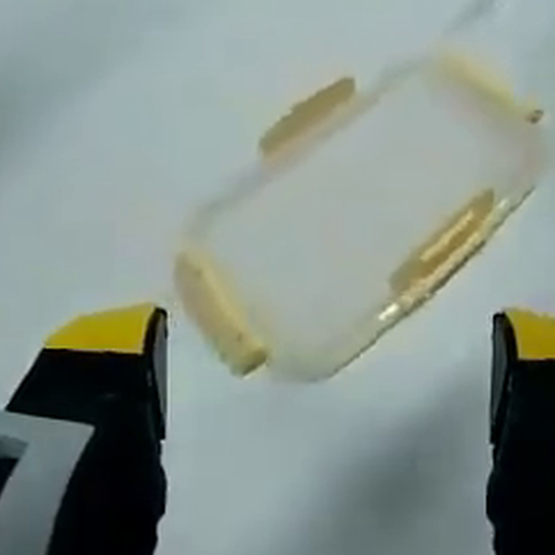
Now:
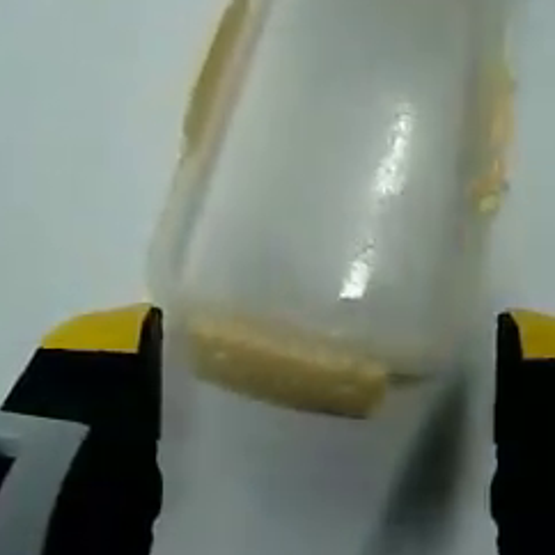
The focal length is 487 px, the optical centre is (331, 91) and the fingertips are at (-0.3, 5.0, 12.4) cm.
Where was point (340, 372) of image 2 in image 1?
[237, 330]
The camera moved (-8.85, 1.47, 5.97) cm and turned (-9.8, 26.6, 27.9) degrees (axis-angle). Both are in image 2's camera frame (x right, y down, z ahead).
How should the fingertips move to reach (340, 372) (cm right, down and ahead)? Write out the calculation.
In image 1: (237, 330)
Lens distortion: significant, but it mostly cancels in the depth
With the camera's turn undone = (237, 330) rotated by (9.8, -26.6, -27.9) degrees = (114, 336)
Shift in x = 114 − 340 = -226 px
Pixels from centre = 114 − 331 = -217 px
Depth = (focal length × move right − pixels from centre × move ahead) / shift = (487 × (-8.85) − (-217) × 5.97) / (-226) = (-4309.95 − (-1295.49)) / (-226) = -3014.46 / (-226) = 13.3 cm
Right of the camera ≈ 0.3 cm
Down from the camera ≈ 8.7 cm
Offset = (right, down, depth) − fingertips = (0.3, 8.7, 13.3) − (-0.3, 5.0, 12.4) = (0.6, 3.7, 0.9) cm
Between the fingers? no
